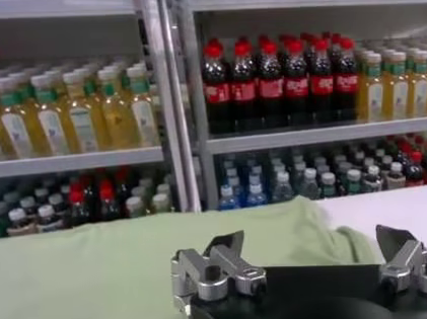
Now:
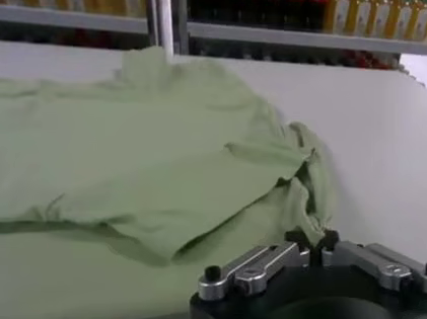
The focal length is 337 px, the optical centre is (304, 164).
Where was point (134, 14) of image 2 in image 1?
[149, 143]
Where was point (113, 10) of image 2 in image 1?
[127, 143]
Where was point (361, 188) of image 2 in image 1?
out of view
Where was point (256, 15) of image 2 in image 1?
[281, 118]
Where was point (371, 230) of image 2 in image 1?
out of view
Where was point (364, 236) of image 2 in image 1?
out of view
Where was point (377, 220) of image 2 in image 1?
out of view
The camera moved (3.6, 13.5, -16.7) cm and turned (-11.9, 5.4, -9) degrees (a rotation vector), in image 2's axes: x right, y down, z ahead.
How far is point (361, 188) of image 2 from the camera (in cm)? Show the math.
In image 1: out of view, so can't triangulate
Estimated depth ≈ 32.3 cm
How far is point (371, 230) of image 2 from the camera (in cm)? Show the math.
In image 1: out of view, so can't triangulate
Estimated depth ≈ 27.8 cm
